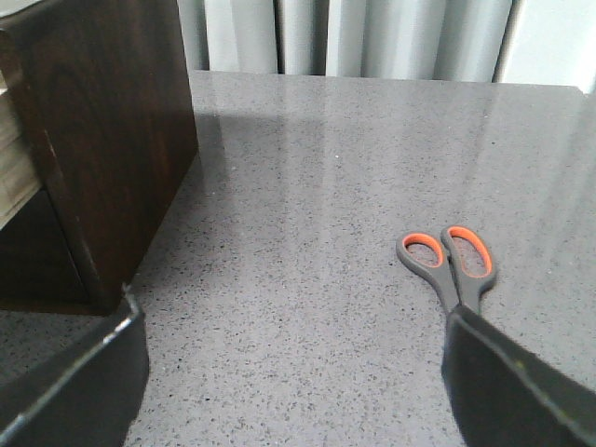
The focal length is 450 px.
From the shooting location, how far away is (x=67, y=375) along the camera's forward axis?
80mm

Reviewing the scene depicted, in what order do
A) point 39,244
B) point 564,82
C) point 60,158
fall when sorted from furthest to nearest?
1. point 564,82
2. point 39,244
3. point 60,158

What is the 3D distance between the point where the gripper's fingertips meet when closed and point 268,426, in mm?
186

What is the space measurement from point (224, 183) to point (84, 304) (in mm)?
190

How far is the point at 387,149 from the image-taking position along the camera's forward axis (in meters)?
0.537

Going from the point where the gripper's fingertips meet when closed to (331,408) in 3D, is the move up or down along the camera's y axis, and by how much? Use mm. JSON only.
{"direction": "down", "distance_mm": 89}

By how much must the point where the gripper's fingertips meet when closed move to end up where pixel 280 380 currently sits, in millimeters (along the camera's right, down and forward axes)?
(-14, 77, 182)

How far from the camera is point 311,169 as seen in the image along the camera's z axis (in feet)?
1.646

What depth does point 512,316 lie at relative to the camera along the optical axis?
34.1 cm

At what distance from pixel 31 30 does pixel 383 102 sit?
1.579ft

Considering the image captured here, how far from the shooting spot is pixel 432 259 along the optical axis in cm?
38.9

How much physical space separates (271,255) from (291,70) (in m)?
0.423

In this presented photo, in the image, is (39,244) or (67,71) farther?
(39,244)

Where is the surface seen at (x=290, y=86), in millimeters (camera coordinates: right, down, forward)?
(-17, -191, 682)

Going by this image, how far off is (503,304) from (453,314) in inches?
10.61

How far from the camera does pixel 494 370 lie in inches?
3.56

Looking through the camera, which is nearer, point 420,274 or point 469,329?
point 469,329

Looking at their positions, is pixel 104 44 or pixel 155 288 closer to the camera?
pixel 104 44

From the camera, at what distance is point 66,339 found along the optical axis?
0.323 meters

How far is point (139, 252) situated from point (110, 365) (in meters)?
0.300

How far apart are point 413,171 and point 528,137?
172 mm

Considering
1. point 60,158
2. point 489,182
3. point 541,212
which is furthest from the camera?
point 489,182

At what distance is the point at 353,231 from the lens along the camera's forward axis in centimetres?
41.8

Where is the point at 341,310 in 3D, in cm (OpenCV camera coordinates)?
(3.0, 7.3, 34.5)

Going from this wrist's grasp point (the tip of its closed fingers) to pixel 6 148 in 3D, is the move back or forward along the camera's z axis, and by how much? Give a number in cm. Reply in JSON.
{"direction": "forward", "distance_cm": 11.9}

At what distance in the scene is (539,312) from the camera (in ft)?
1.127

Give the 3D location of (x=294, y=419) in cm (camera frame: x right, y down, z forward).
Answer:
(-0.4, 12.5, 27.9)
